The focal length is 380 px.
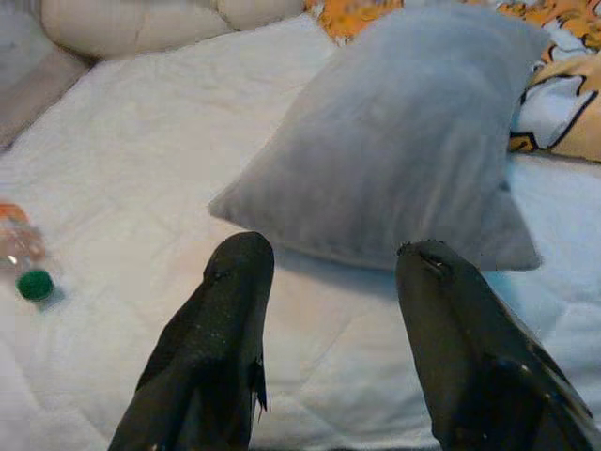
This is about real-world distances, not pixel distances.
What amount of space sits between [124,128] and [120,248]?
0.36 meters

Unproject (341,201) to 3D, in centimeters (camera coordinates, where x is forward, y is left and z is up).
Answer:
(28.2, -3.0, 1.9)

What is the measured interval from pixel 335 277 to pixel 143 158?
0.41 meters

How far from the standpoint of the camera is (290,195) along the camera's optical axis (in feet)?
1.00

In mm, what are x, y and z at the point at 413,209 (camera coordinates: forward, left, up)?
(261, -77, 13)

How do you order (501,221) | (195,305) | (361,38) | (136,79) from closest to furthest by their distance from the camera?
1. (195,305)
2. (501,221)
3. (361,38)
4. (136,79)

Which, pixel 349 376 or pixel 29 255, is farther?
pixel 29 255

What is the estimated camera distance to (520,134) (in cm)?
42.5

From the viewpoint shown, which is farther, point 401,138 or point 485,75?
point 485,75

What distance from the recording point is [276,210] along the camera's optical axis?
1.035 ft

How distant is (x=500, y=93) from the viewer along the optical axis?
1.021 ft

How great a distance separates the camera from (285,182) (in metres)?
0.31

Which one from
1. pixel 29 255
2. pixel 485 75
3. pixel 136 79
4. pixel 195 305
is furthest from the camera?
pixel 136 79

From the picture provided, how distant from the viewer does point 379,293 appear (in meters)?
0.34

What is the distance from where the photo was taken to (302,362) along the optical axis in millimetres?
321

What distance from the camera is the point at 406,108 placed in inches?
10.60

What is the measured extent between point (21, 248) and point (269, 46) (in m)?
0.72

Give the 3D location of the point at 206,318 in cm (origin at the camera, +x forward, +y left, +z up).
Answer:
(6.7, 1.6, -1.6)

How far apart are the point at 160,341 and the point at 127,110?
2.719ft

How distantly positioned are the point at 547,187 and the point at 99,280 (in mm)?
480

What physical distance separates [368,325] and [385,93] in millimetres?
187

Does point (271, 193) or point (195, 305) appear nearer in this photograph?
point (195, 305)

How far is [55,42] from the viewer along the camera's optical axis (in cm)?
101.6
